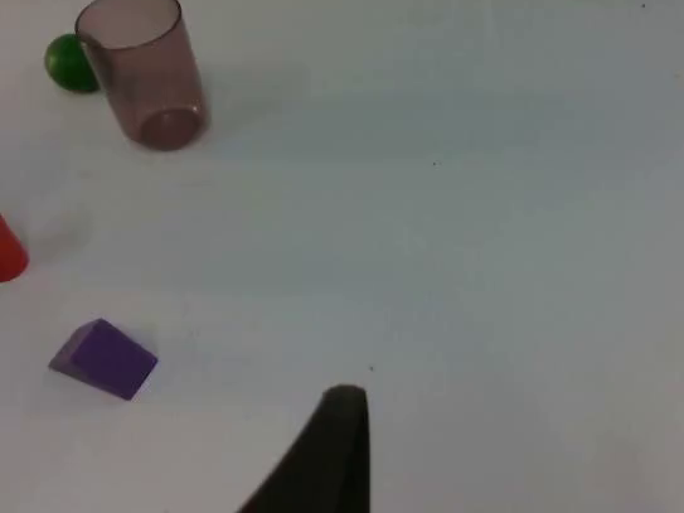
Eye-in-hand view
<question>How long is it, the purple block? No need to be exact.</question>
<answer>5cm.</answer>
